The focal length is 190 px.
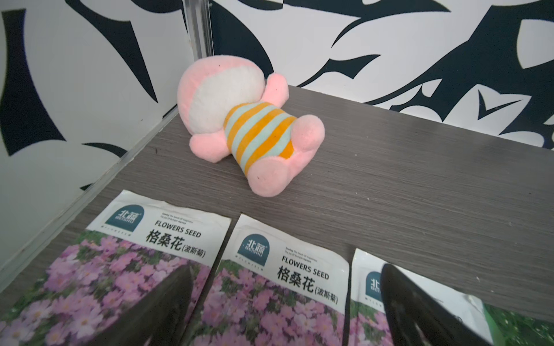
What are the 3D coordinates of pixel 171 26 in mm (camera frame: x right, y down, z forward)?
(-186, -220, 325)

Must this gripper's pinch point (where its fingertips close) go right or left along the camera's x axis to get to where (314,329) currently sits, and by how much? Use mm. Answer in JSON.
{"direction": "right", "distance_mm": 23}

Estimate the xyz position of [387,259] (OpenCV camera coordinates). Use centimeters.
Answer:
(10.1, 8.4, 18.6)

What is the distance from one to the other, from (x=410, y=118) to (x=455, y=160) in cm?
12.0

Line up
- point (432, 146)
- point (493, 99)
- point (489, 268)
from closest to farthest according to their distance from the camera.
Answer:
point (489, 268) < point (432, 146) < point (493, 99)

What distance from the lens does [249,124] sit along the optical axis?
0.652 feet

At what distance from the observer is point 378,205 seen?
0.229 meters

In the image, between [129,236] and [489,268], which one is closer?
[129,236]

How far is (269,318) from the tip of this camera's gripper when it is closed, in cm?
7.1

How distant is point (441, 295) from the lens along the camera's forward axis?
0.171 m

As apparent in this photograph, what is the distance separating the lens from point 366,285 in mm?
166

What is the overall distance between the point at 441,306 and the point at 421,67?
0.430 meters

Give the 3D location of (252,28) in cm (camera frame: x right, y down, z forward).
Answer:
(-5.7, -24.8, 37.3)

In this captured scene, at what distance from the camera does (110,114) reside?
255 millimetres

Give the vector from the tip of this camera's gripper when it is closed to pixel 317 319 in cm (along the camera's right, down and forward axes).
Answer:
(2.6, 5.6, 4.9)

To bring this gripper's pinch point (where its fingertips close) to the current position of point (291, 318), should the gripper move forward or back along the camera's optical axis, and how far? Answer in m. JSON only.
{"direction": "forward", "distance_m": 0.048}

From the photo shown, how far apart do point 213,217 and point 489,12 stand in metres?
0.501

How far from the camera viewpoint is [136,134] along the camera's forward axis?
301 mm

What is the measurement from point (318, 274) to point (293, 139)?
11.4 cm

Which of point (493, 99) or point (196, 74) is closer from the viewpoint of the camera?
point (196, 74)

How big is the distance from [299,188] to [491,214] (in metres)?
0.252

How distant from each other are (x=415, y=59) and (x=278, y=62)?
261 millimetres

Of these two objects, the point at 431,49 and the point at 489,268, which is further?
the point at 431,49

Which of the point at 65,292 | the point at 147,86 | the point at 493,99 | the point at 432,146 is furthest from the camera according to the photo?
the point at 493,99

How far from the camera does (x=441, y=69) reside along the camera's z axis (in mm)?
367

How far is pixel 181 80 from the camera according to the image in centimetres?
22.3

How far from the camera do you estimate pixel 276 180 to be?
0.173 metres
